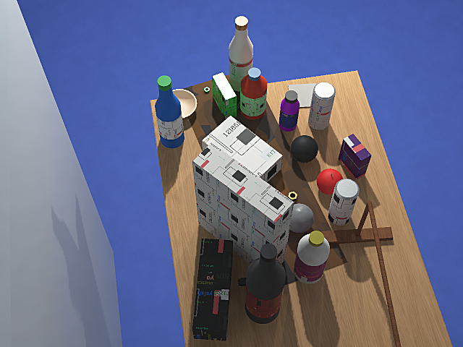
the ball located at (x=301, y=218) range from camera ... 1.49 m.
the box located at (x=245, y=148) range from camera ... 1.59 m.
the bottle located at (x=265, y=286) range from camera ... 1.27 m.
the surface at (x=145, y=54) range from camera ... 2.99 m.
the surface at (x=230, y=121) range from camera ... 1.63 m.
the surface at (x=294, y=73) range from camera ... 2.94 m.
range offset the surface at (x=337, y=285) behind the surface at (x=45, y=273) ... 0.23 m.
